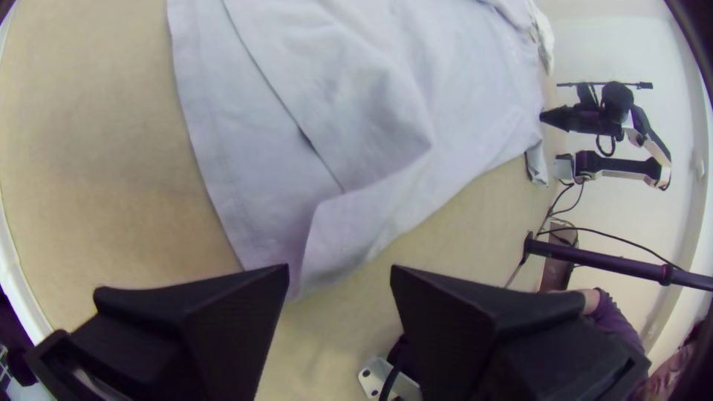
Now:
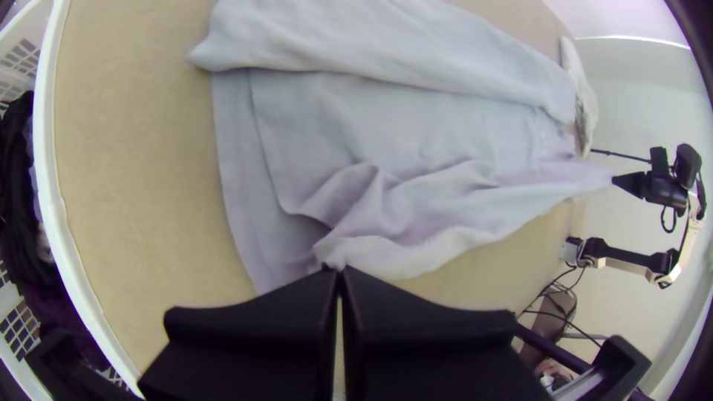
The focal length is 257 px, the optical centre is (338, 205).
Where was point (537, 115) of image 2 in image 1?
[495, 15]
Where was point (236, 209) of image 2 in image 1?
[183, 53]
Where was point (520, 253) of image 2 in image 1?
[521, 157]
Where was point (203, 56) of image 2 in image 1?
out of view
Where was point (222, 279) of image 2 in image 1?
[161, 157]
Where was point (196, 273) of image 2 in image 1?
[125, 154]
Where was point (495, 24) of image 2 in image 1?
out of view
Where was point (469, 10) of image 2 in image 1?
out of view
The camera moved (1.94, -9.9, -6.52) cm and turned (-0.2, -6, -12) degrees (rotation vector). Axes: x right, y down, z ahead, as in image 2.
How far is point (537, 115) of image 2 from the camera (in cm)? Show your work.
Match in image 1: (495, 15)
Lens distortion: too large to triangulate
Estimated depth ≈ 31.3 cm
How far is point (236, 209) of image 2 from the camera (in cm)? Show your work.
Match in image 1: (183, 53)
Lens distortion: too large to triangulate
Estimated depth ≈ 17.3 cm
